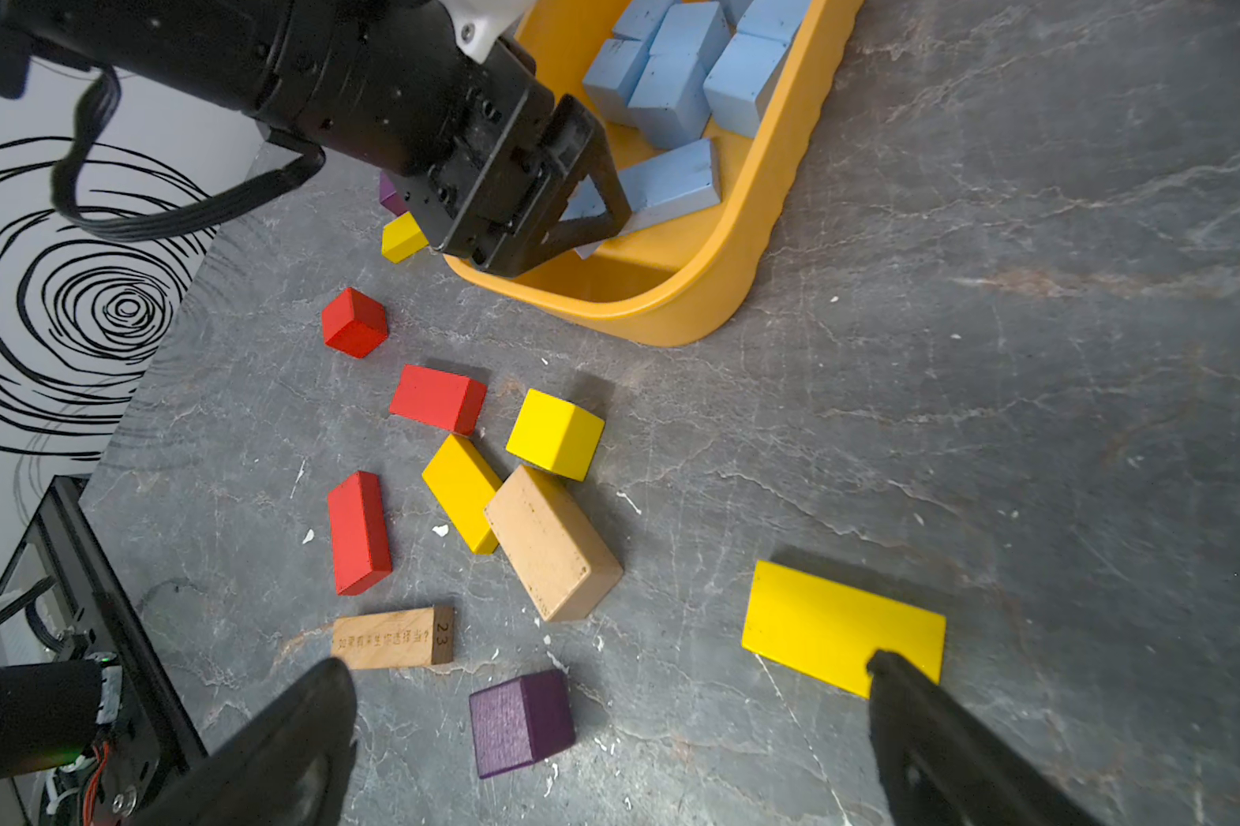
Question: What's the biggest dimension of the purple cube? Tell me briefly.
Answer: around 4.0 cm

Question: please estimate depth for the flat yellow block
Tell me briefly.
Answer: Looks like 18.0 cm.

